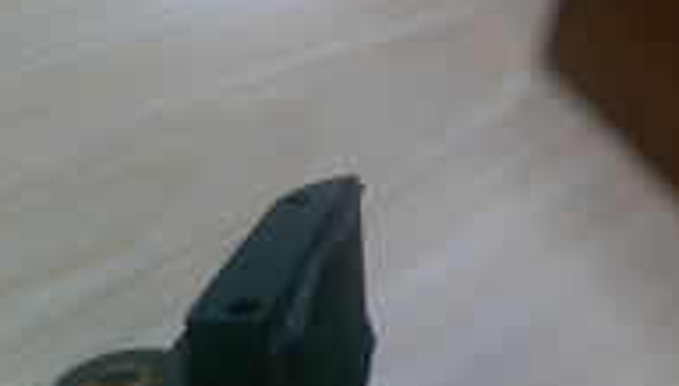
Looking through the camera, the point at <461, 79> is about 190 millimetres away.
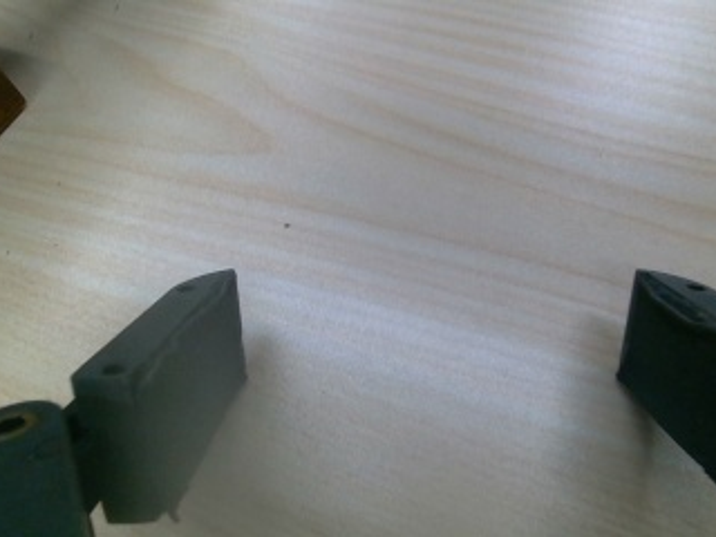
Looking through the camera, the point at <437, 330> is about 109 millimetres away.
